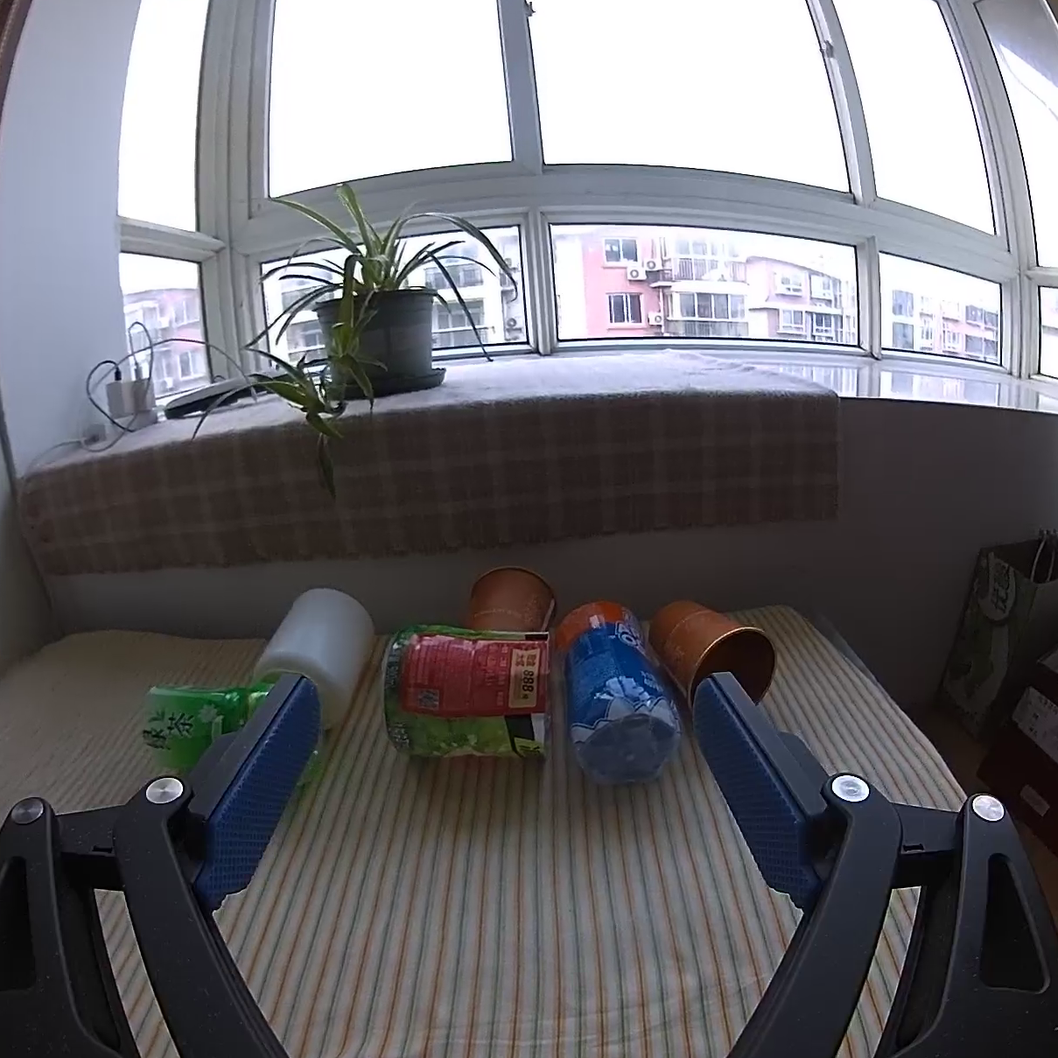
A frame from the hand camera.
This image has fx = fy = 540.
Is a finger opening of 100mm wide enough for the blue bottle at <619, 708>? -> Yep
Toward the blue bottle at <619, 708>, how far does the red-labelled bottle at <470, 690> need to go in each camera direction: left/right, up/down, forward/back? -> Right by 81mm, down by 6mm, back by 16mm
